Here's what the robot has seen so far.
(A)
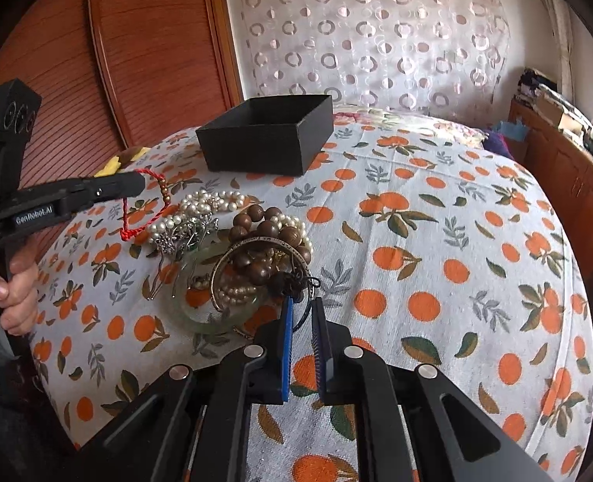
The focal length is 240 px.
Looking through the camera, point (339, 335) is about 0.089 metres away.
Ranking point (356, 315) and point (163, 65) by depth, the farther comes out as point (163, 65).
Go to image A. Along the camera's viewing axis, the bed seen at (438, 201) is 0.191 metres out.
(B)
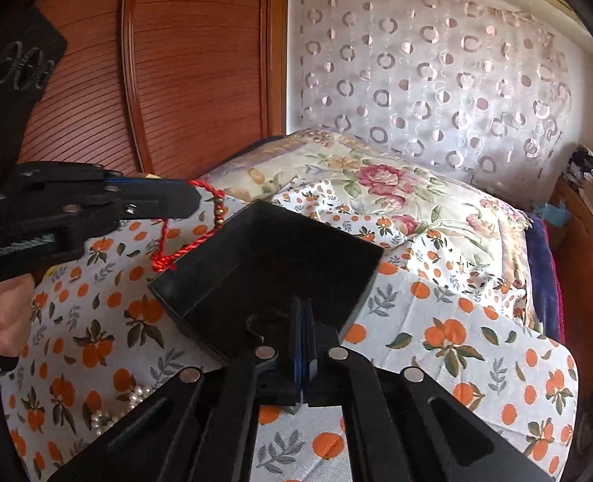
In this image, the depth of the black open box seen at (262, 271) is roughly 0.225 metres.
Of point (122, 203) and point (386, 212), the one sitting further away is point (386, 212).
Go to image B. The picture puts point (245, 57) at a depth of 0.874 metres.
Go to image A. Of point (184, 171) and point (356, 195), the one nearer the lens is point (356, 195).
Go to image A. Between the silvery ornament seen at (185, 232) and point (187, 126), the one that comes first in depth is the silvery ornament seen at (185, 232).
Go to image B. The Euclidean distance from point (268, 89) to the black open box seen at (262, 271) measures 1.206 metres.
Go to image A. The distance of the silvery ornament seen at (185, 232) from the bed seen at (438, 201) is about 0.226 metres.
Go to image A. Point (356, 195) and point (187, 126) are 1.140 metres apart.
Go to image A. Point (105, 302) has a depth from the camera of 0.157 metres.
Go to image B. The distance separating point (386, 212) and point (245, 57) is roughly 0.951 metres.
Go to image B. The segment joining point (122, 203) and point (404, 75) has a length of 1.975 metres.
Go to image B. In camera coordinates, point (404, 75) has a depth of 1.353 metres.
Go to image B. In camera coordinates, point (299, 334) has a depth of 0.091 metres.
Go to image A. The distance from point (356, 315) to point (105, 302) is 0.204 metres.
